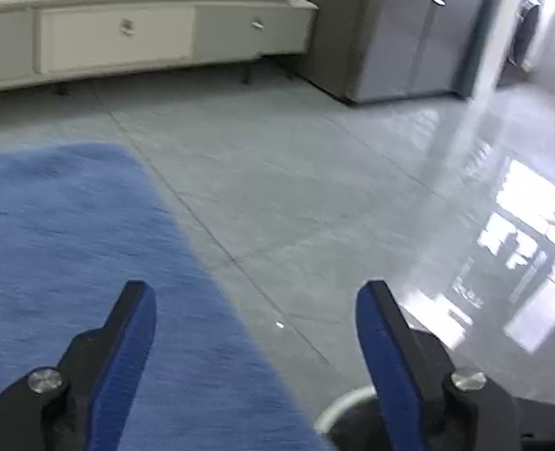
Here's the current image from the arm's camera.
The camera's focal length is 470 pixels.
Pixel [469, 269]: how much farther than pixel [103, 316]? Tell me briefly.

928 mm, approximately.

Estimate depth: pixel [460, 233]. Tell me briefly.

Roughly 1375 mm from the viewpoint.

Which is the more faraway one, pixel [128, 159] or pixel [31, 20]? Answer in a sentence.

I'd go with pixel [31, 20].

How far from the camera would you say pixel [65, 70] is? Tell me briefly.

Depth: 1384 mm.

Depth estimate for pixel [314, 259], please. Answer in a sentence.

It's 1148 mm away.

